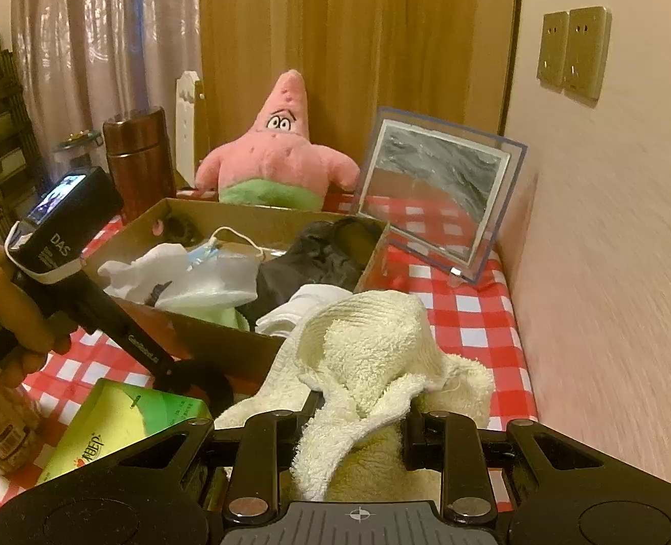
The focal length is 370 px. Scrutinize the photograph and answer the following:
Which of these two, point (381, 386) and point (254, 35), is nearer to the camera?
point (381, 386)

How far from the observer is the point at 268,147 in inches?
19.51

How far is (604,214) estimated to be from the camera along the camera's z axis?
229 millimetres

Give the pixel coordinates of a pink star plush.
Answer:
[278,157]

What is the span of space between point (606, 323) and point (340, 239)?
31.5cm

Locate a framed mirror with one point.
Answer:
[436,193]

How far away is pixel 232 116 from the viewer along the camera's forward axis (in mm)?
615

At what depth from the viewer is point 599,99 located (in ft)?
0.750

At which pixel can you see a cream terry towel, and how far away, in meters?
[370, 340], 0.112 meters

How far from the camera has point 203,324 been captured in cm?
30.0

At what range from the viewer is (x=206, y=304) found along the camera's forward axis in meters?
0.323

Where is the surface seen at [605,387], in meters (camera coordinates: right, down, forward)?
(0.177, 0.072, 0.195)

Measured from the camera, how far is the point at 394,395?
0.330 feet

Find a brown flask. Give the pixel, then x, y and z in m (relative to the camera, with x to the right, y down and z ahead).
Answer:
[139,157], at (-0.315, -0.189, 0.535)

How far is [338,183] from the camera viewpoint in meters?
0.545

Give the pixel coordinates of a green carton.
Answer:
[121, 422]

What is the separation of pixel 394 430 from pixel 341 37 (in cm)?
58.0

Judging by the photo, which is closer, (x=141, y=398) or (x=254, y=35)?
(x=141, y=398)

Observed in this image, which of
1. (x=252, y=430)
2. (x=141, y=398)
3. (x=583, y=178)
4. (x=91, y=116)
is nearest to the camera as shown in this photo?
(x=252, y=430)

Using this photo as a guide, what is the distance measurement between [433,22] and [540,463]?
587mm

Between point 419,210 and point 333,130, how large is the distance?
22.5 centimetres

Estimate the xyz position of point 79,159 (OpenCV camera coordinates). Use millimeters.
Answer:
(-476, -219, 567)
